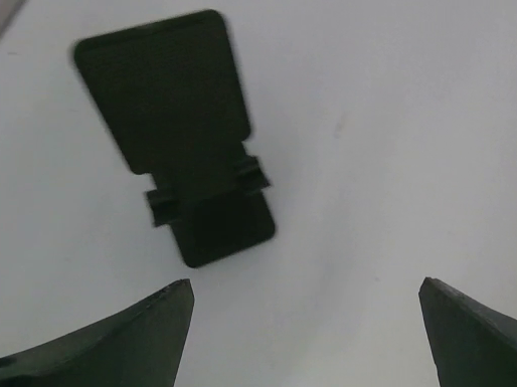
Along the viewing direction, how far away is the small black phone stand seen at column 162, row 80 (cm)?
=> 18.1cm, roughly.
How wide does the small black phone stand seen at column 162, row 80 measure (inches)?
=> I'd say 2.6in.
